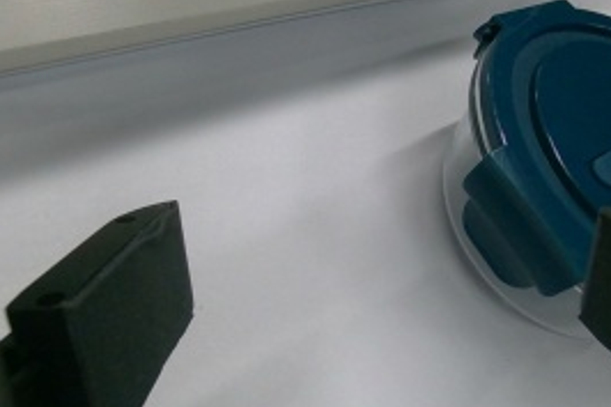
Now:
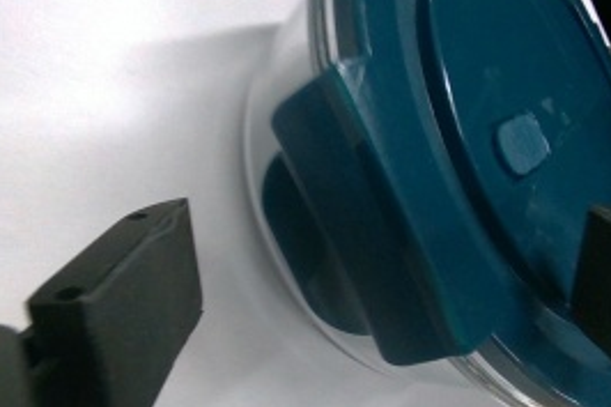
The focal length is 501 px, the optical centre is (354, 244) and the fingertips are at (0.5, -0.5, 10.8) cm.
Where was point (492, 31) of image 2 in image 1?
[588, 104]
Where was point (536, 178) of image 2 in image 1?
out of view
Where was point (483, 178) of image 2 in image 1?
[585, 192]
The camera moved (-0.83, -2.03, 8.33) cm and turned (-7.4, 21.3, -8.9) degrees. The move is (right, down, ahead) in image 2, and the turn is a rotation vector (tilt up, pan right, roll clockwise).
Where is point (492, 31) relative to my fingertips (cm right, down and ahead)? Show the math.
In image 1: (588, 104)
Lens distortion: small
Without the rotation = (588, 104) rotated by (7.4, -21.3, 8.9) degrees = (414, 72)
Disparity in x = 414 - 492 = -78 px
Pixels from centre = 414 - 354 = 60 px
Depth = (focal length × move right - pixels from centre × move ahead) / disparity = (501 × (-0.83) - 60 × 8.33) / (-78) = (-415.83 - 499.8) / (-78) = -915.63 / (-78) = 11.7 cm
Right of the camera = (x - centre x) × depth / focal length = (492 - 354) × 11.7 / 501 = 3.2 cm
Down from the camera = (y - centre y) × depth / focal length = (31 - 244) × 11.7 / 501 = -5.0 cm
Offset = (right, down, depth) - fingertips = (3.2, -5.0, 11.7) - (0.5, -0.5, 10.8) = (2.7, -4.5, 0.9) cm
If I closed now, would that point be between the fingertips? no
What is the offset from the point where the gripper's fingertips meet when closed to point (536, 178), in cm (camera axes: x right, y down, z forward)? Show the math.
In image 1: out of view, so can't triangulate
Estimated depth ≈ 10.6 cm
Right of the camera = (x - centre x) × depth / focal length = (536 - 354) × 10.6 / 501 = 3.9 cm
Down from the camera = (y - centre y) × depth / focal length = (178 - 244) × 10.6 / 501 = -1.4 cm
Offset = (right, down, depth) - fingertips = (3.9, -1.4, 10.6) - (0.5, -0.5, 10.8) = (3.4, -0.9, -0.2) cm
If I closed now, would that point be between the fingertips? maybe
